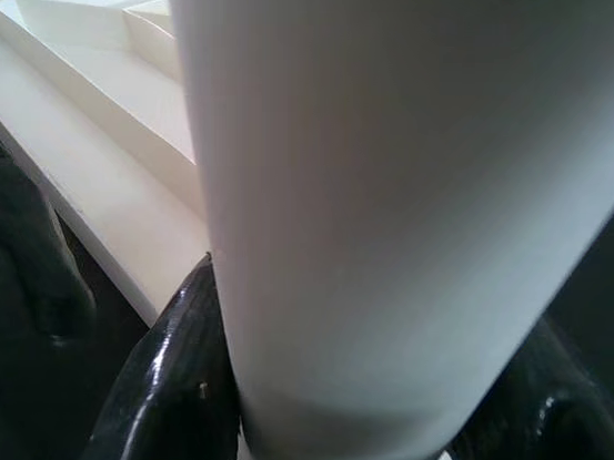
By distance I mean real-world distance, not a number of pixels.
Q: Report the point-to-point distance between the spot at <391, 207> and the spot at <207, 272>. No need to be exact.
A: 3 centimeters
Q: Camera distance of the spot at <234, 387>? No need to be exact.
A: 6 centimeters
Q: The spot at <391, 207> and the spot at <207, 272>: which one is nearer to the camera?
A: The spot at <391, 207>
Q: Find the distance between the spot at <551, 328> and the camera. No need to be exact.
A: 6 centimeters
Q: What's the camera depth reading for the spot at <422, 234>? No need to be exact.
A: 5 centimeters
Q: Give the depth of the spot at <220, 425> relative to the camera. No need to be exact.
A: 6 centimeters
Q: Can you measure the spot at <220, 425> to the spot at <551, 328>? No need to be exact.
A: 5 centimeters
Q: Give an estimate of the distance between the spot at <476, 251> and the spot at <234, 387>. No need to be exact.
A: 4 centimeters
